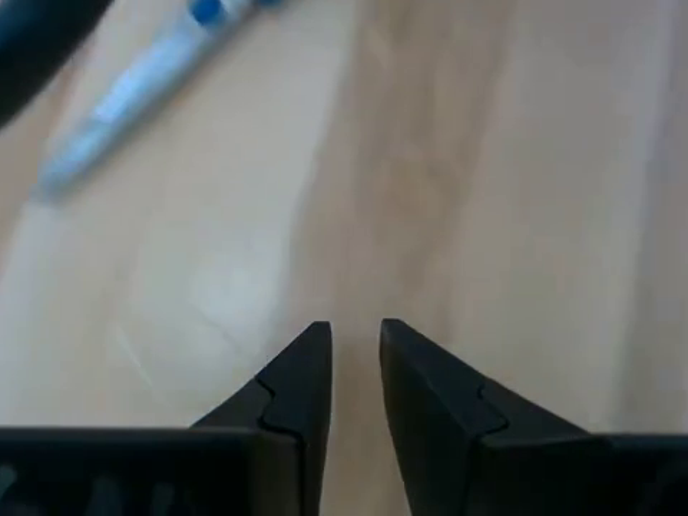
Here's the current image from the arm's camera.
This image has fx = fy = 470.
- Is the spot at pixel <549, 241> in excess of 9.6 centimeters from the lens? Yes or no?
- yes
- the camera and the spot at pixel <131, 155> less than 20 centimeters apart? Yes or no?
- yes
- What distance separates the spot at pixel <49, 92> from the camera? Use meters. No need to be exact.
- The camera is 0.15 meters from the spot at pixel <49, 92>.
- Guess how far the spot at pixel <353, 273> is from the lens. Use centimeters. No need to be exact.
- Close to 13 centimeters.
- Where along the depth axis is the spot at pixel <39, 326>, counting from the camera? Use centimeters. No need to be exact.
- Maybe 13 centimeters.
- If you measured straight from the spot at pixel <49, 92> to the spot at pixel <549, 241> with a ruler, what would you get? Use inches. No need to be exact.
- Estimated: 7 inches.
